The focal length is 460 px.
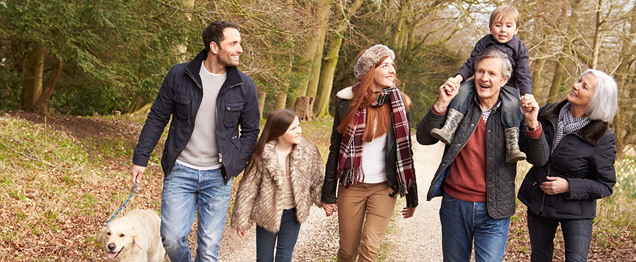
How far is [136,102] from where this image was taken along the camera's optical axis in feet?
45.6

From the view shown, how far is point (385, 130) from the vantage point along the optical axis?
358 centimetres

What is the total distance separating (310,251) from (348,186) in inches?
84.6

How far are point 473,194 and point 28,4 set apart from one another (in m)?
6.32

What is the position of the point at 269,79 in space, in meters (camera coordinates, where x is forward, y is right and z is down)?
(10.46, -1.12, -1.19)

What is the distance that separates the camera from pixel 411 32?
2605cm

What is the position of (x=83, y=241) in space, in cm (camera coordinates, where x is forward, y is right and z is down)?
(484, -249, 117)

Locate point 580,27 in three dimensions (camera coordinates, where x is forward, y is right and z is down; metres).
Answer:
(14.28, 8.23, -3.24)

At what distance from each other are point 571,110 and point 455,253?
1.42 m

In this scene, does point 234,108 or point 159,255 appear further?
point 159,255

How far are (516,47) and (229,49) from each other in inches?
99.8

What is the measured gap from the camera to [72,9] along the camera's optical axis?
6367mm

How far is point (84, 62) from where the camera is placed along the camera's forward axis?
21.8 feet

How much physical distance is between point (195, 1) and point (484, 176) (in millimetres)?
7824

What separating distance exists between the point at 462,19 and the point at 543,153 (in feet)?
48.3

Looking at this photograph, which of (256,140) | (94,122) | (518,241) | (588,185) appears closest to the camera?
(588,185)

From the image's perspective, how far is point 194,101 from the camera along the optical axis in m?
3.48

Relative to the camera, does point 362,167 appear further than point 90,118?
No

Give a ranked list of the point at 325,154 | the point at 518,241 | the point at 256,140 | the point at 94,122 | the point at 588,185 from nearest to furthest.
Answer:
1. the point at 588,185
2. the point at 256,140
3. the point at 518,241
4. the point at 94,122
5. the point at 325,154

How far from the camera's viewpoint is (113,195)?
6.20 meters

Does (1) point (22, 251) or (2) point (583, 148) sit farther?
(1) point (22, 251)

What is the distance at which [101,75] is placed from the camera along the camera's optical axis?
6.84 metres

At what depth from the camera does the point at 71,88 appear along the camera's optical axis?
40.3 ft
